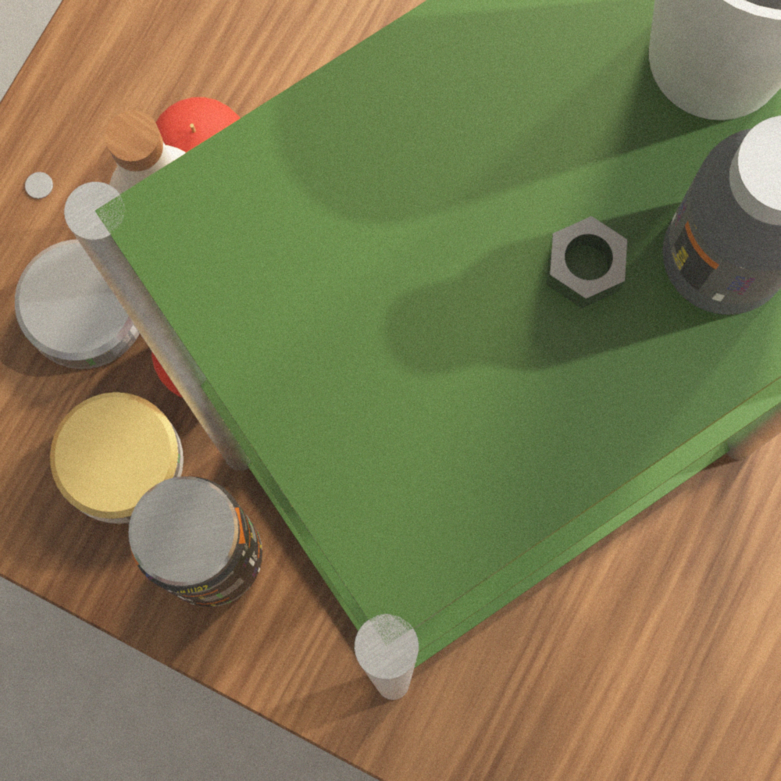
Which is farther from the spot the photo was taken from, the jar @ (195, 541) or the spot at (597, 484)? jar @ (195, 541)
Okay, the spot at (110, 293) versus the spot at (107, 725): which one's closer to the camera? spot at (110, 293)
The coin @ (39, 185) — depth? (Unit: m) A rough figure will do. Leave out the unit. 1.11
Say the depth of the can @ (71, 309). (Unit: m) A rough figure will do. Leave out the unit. 1.06
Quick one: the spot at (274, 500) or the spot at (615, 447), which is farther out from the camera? spot at (274, 500)
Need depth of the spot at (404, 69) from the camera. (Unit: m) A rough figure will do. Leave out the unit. 0.57
